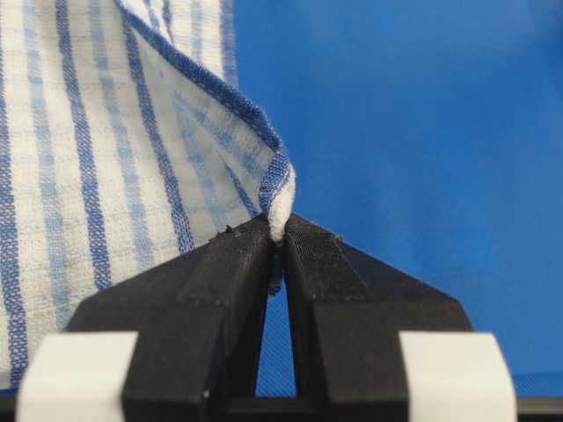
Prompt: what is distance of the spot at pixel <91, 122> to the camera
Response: about 0.223 meters

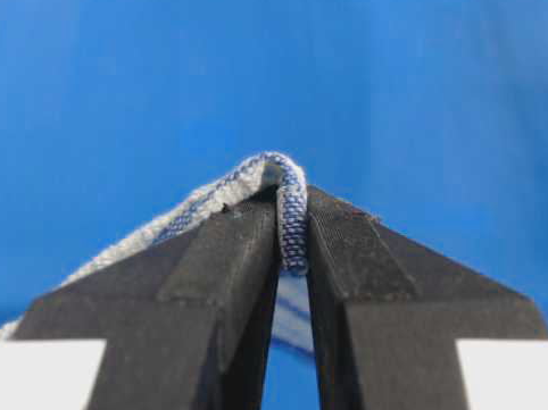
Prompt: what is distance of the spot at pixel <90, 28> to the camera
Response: about 0.386 meters

